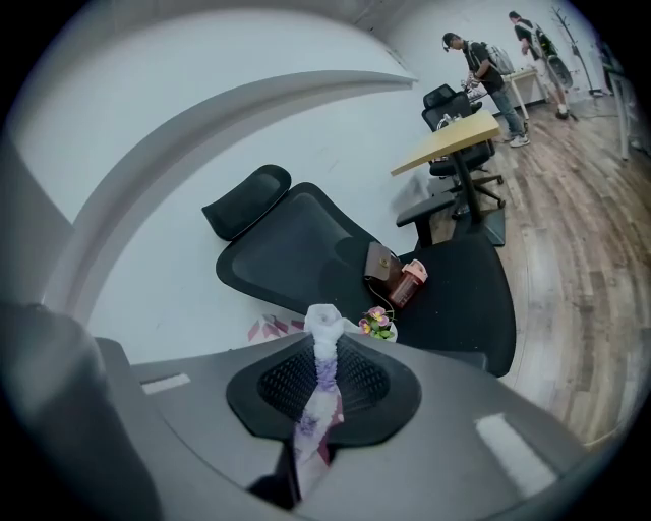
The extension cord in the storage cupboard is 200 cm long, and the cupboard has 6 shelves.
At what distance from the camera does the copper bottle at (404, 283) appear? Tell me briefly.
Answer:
It's roughly 52.5 cm from the lens.
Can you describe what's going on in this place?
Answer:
A black office chair with a few small items on its seat is in front of the camera, beside a white wall. Further back there is a light wooden table with another black chair, and two people are standing near a desk at the far end of the room.
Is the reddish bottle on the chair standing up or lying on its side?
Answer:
It is lying tilted on its side on the seat.
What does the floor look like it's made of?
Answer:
It looks like wood planks, or a wood-look laminate.
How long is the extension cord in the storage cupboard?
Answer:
200 cm
